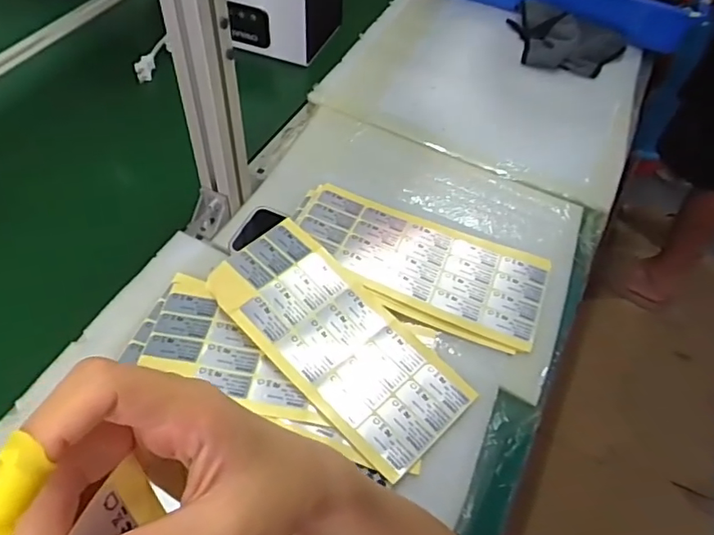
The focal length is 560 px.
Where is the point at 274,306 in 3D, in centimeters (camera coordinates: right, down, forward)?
(-8.3, 3.9, 55.9)

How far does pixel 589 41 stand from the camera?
899 mm

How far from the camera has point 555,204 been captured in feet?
2.295

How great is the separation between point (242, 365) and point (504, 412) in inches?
10.03

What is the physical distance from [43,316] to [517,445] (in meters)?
0.502

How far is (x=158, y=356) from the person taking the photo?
53.5 cm

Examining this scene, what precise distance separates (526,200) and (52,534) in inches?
24.92

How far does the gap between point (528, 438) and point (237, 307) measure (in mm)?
307

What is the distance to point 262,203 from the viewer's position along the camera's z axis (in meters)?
0.664

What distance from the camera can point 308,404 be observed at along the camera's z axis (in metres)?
0.512

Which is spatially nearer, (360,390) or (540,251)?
(360,390)

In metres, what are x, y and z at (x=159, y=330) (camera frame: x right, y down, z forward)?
(-0.196, 0.062, 0.550)

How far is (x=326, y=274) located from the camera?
1.921 feet

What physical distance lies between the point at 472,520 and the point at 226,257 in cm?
35.5

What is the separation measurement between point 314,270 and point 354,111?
279mm

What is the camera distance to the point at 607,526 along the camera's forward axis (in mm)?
1331

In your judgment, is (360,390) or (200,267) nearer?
(360,390)

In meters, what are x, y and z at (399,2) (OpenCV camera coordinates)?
(0.073, -0.461, 0.963)

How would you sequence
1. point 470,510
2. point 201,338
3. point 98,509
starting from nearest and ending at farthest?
1. point 98,509
2. point 470,510
3. point 201,338

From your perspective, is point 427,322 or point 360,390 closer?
point 360,390

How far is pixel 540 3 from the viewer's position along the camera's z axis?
0.932 m

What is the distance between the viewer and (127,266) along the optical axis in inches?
23.69

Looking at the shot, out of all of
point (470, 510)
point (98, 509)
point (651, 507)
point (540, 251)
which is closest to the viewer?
point (98, 509)
